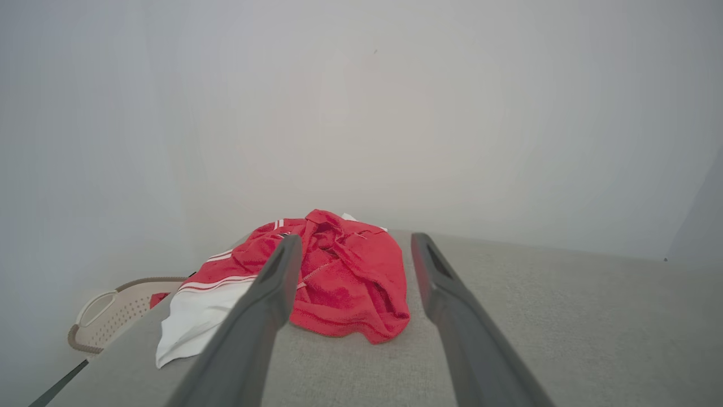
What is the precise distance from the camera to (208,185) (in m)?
0.809

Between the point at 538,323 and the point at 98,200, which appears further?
the point at 98,200

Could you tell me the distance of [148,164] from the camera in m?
0.747

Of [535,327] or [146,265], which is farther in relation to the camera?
[146,265]

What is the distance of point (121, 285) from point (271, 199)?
1.458ft

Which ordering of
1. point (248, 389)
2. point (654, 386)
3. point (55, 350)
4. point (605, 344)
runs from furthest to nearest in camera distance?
point (55, 350), point (605, 344), point (654, 386), point (248, 389)

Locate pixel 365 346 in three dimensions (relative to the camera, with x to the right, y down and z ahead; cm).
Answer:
(0.4, 13.2, 28.1)

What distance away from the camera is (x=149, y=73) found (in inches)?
28.31

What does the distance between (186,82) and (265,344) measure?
33.66 inches

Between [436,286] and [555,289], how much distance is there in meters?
0.369

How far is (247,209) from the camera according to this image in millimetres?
812

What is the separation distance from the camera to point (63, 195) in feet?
1.836

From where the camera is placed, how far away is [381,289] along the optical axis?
329 millimetres

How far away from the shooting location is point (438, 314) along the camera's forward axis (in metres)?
0.080

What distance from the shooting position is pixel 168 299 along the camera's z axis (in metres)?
0.371

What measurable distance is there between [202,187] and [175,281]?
275 mm

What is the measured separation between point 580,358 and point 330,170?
1.953 ft

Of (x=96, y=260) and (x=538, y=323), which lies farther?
(x=96, y=260)

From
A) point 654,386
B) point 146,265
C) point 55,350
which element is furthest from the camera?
point 146,265

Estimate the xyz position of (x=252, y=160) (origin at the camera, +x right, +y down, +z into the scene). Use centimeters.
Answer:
(-29.3, -15.1, 74.9)

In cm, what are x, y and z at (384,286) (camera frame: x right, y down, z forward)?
(2.6, 7.9, 31.4)

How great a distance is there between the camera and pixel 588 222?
2.121 ft

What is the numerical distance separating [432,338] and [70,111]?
0.823m
